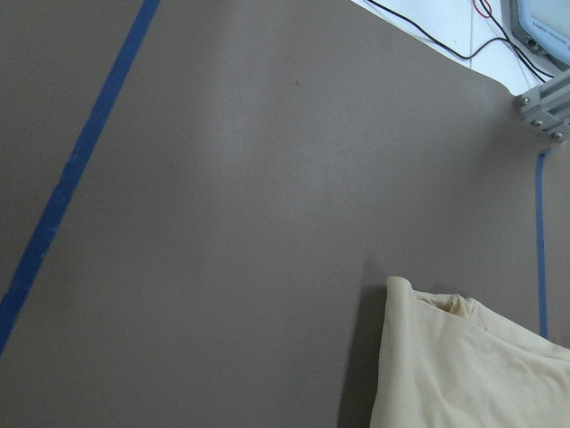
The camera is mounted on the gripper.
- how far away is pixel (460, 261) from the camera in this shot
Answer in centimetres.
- approx. 35.2 centimetres
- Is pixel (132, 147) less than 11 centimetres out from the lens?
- no
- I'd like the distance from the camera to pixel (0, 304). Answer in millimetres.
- approx. 210 millimetres
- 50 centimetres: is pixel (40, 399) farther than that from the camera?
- no
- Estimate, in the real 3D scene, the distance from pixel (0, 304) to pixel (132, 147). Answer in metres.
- approx. 0.112 metres
